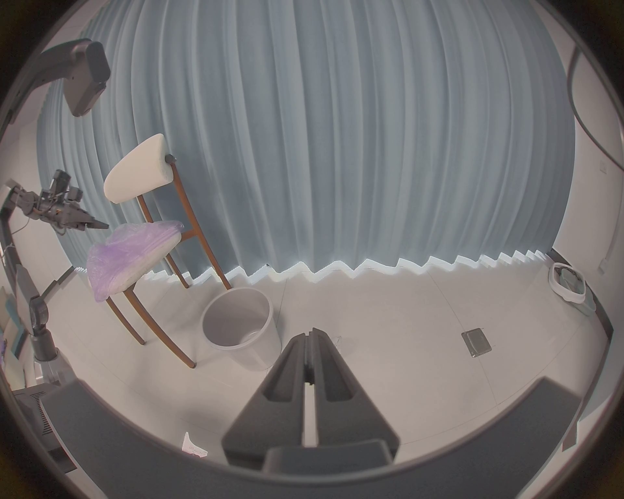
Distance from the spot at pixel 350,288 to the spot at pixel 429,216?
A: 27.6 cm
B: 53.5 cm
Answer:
B
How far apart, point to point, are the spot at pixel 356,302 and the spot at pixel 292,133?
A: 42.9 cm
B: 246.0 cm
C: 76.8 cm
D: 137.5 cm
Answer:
C
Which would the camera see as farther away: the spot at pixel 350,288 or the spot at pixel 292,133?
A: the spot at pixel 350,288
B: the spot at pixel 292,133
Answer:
A
